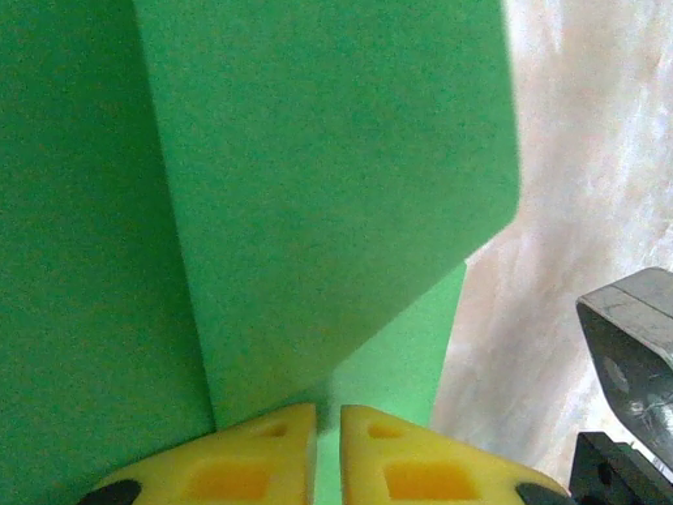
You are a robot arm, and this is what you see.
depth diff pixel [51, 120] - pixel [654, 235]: -8.1 in
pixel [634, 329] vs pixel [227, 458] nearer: Pixel [227, 458]
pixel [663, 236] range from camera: 10.7 in
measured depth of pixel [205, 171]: 2.5 in
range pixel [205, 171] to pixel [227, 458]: 1.5 in
